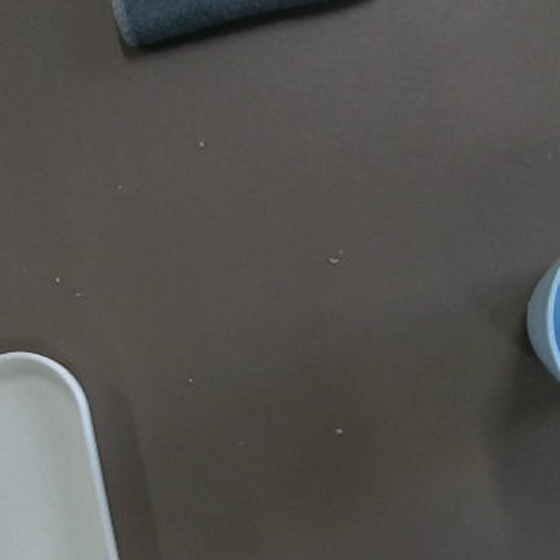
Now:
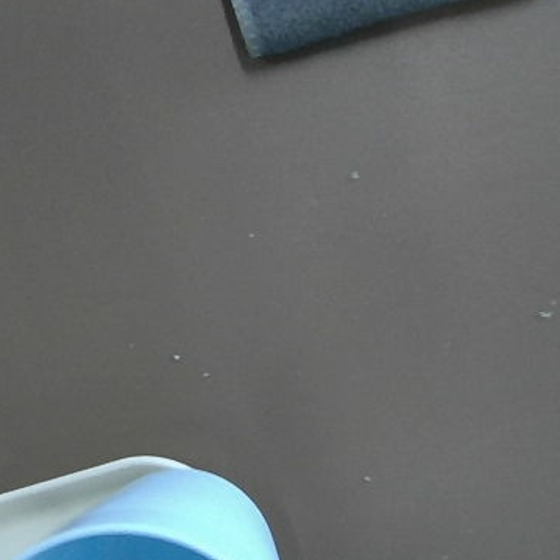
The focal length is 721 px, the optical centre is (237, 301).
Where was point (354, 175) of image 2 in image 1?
[200, 144]
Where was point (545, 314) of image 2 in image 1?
[333, 260]
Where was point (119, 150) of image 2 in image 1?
[25, 115]
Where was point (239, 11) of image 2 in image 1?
[117, 9]
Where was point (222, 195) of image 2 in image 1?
[100, 155]
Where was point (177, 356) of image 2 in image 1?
[57, 279]
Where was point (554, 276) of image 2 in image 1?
[344, 232]
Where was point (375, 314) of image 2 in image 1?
[207, 254]
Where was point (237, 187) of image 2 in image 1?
[112, 149]
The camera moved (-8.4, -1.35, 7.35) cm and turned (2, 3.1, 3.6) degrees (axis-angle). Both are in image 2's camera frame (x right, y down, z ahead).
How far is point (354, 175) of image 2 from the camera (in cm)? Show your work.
Match in image 1: (200, 144)
Lens distortion: small
With the camera's turn undone = (200, 144) rotated by (-2, -3.1, -3.6) degrees = (152, 173)
Parallax in x = 152 − 354 = -202 px
Pixels from centre = 152 − 237 = -85 px
Depth = (focal length × move right − pixels from centre × move ahead) / parallax = (721 × (-8.4) − (-85) × 7.35) / (-202) = (-6056.4 − (-624.75)) / (-202) = -5431.65 / (-202) = 26.9 cm
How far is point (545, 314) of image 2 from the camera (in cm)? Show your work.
Match in image 1: (333, 260)
Lens distortion: small
With the camera's turn undone = (333, 260) rotated by (-2, -3.1, -3.6) degrees = (292, 281)
Parallax in x = 292 − 545 = -253 px
Pixels from centre = 292 − 237 = 55 px
Depth = (focal length × move right − pixels from centre × move ahead) / parallax = (721 × (-8.4) − 55 × 7.35) / (-253) = (-6056.4 − 404.25) / (-253) = -6460.65 / (-253) = 25.5 cm
